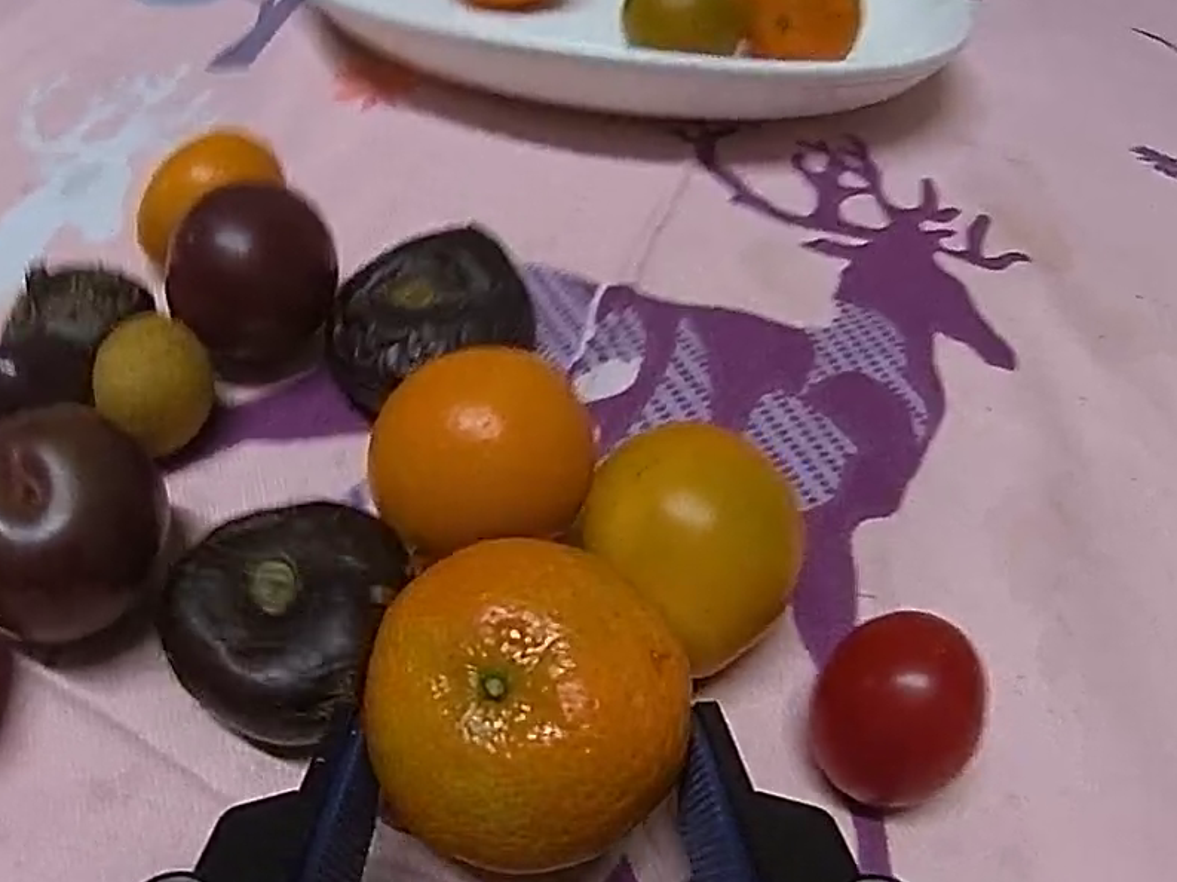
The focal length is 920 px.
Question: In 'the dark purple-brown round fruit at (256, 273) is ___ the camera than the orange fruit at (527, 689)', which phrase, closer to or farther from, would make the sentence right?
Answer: Farther from

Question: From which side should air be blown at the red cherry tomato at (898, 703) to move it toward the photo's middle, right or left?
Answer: Right

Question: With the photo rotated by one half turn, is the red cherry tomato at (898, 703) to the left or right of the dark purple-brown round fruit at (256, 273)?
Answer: Left

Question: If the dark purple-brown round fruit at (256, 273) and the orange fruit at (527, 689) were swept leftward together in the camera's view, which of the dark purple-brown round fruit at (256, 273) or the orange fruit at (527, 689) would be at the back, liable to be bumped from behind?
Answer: The orange fruit

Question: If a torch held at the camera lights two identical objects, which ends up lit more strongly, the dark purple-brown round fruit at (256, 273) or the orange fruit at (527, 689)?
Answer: The orange fruit

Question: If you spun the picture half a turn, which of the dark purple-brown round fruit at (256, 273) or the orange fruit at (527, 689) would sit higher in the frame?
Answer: The orange fruit

